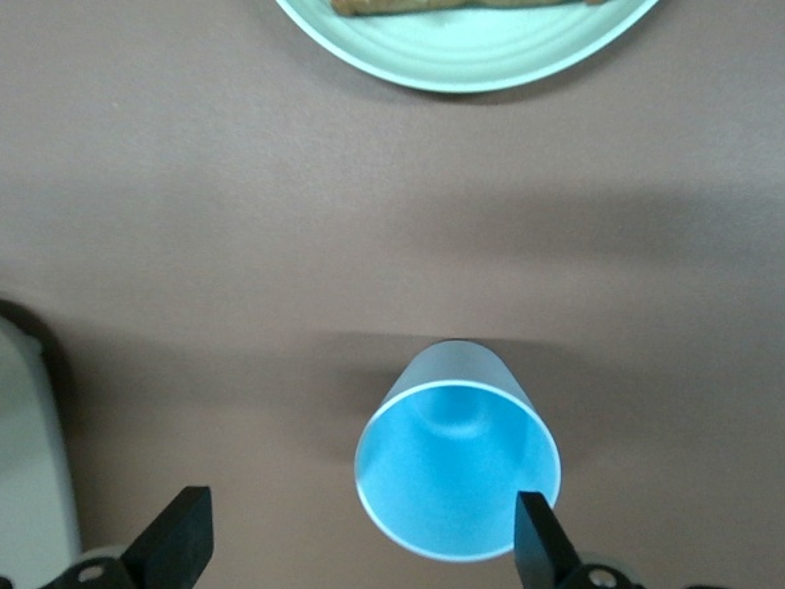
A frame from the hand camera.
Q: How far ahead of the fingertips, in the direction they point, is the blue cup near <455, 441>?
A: 4.4in
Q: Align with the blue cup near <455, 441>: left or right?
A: Right
